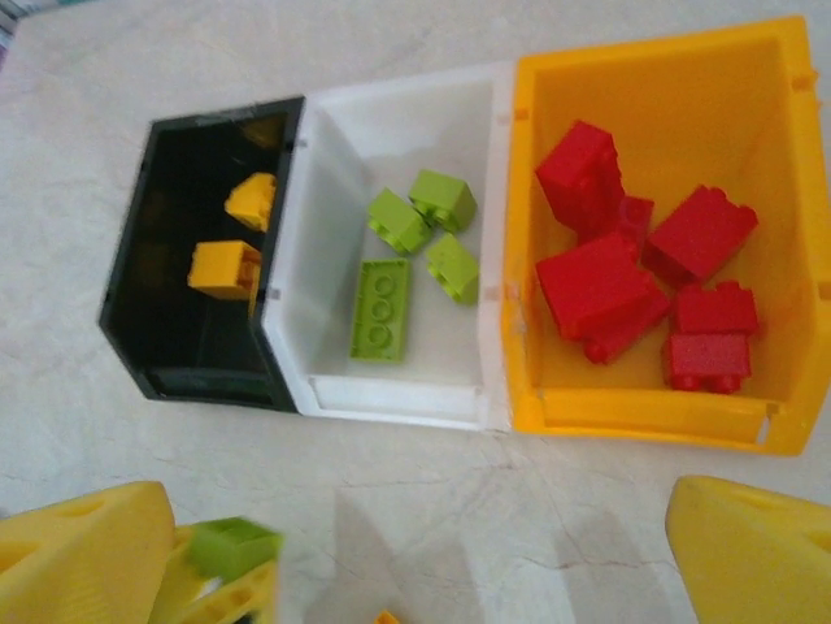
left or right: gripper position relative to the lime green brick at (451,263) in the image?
left

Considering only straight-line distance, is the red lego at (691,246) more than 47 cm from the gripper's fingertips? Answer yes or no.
no

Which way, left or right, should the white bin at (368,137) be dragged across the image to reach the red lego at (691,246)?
right

